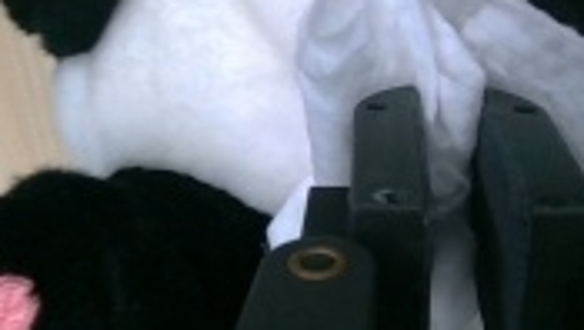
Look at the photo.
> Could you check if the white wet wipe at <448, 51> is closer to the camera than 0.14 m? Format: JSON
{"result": true}
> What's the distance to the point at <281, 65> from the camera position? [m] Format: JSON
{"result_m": 0.121}
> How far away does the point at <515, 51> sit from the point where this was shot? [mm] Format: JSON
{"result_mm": 103}
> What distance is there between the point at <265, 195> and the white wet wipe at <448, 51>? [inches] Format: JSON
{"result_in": 1.6}
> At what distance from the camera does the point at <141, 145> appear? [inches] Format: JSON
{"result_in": 5.7}
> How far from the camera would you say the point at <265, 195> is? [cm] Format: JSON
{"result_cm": 12.6}
